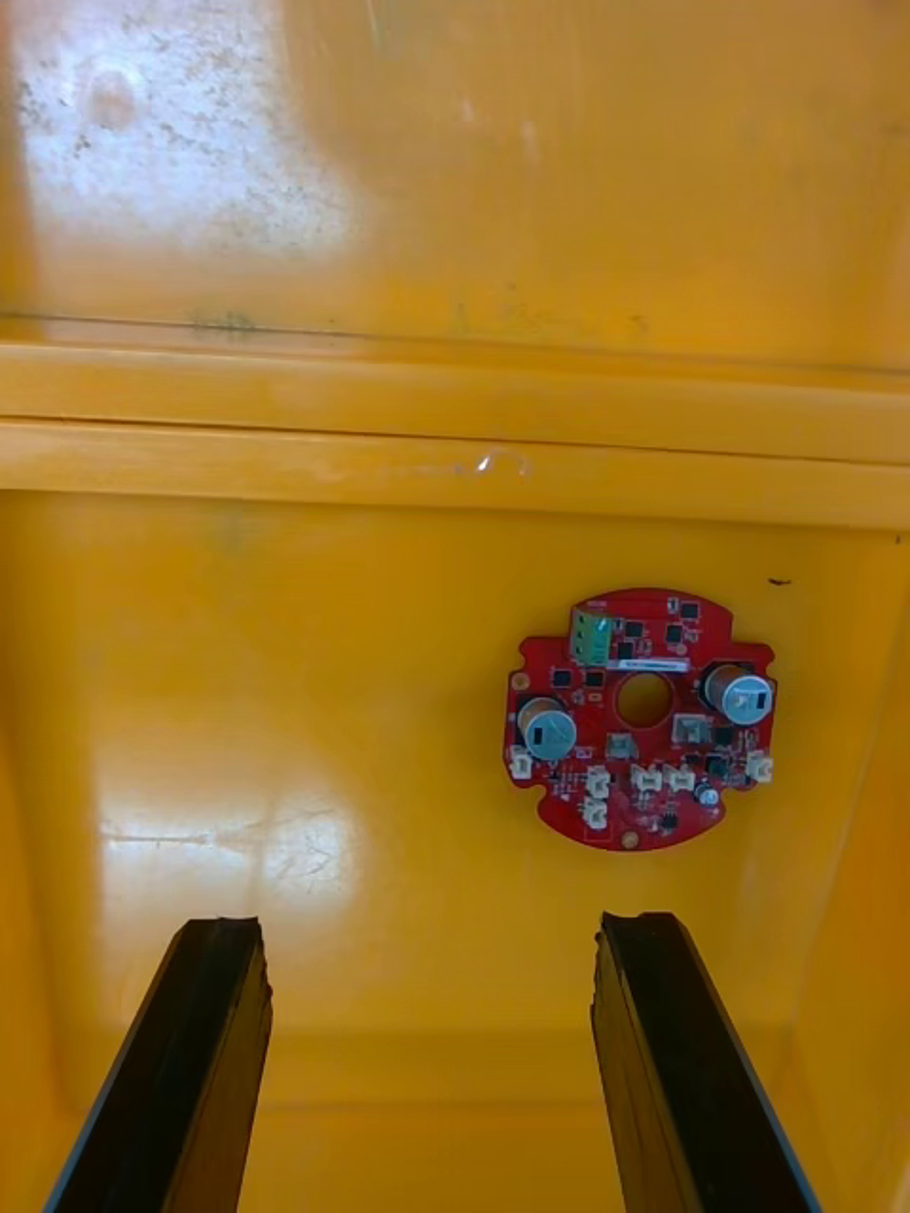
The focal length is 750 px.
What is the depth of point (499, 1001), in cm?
29.6
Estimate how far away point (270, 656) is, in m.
0.243
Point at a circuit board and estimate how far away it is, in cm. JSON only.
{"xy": [643, 715], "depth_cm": 25.2}
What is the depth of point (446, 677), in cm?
24.9
